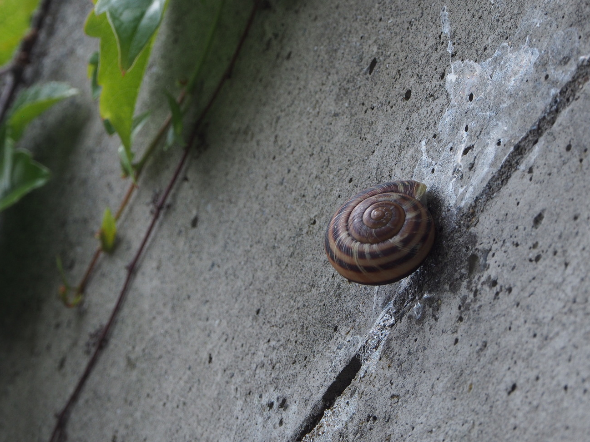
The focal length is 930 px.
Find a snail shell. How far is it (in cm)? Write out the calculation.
Pixel: (381, 234)
Edge pixels: (335, 269), (426, 188)
Span in the image = sqrt((426 - 335)^2 + (269 - 188)^2) = 122 px
True span: about 3.2 cm
Distance = focal length * true span / span in the image = 930 * 3.2 / 122 = 24.4 cm
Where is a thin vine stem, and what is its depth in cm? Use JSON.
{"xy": [158, 136], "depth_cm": 34.2}
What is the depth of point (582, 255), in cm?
22.2
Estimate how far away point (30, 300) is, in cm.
38.2
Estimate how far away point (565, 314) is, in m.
0.22
